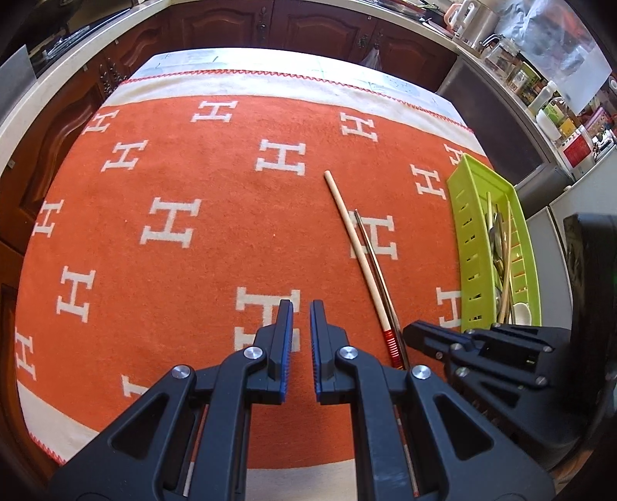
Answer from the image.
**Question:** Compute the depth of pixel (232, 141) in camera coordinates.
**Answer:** 0.220 meters

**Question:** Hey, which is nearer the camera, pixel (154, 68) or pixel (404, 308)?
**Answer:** pixel (404, 308)

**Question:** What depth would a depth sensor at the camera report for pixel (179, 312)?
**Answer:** 0.150 meters

